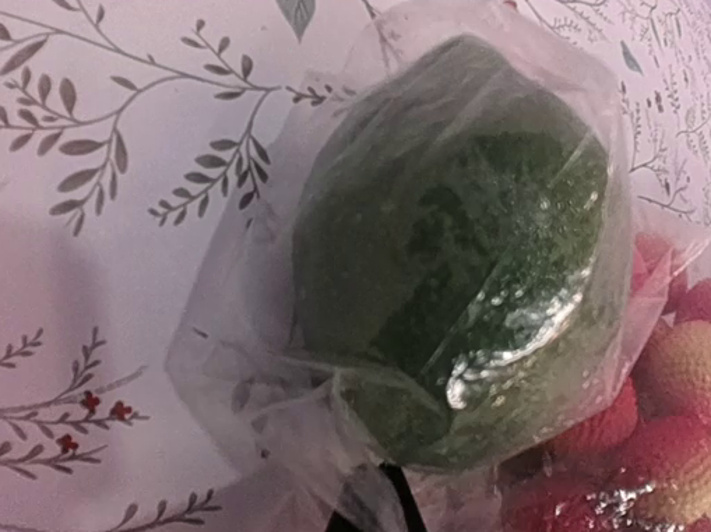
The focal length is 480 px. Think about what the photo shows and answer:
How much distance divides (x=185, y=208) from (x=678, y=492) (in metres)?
0.147

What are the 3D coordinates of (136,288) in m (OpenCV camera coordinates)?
(-0.044, 0.005, 0.089)

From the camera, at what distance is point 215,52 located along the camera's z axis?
0.324ft

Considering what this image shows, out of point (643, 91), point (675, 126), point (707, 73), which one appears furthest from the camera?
point (707, 73)

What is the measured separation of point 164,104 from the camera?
0.303 ft

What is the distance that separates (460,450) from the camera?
0.081 m

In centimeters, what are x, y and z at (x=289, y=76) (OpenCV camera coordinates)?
(-1.6, -4.6, 11.0)

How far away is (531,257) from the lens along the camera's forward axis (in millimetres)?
73

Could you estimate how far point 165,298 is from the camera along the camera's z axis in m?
0.092

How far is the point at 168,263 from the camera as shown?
0.093m

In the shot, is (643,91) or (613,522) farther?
(643,91)

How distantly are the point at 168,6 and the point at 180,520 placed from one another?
0.377ft

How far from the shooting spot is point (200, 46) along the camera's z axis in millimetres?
97

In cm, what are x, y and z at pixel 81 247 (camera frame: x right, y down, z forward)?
(-5.4, -0.3, 8.3)

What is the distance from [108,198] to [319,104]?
5.6 cm

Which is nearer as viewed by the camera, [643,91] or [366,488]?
[366,488]

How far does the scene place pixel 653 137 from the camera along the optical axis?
24.7cm

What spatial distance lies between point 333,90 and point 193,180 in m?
0.045

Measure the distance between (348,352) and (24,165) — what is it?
0.072 m

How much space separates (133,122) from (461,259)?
0.232ft

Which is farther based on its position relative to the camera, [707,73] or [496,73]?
[707,73]

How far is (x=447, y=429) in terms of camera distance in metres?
0.077

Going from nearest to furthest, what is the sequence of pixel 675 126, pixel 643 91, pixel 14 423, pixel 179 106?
pixel 14 423 → pixel 179 106 → pixel 643 91 → pixel 675 126
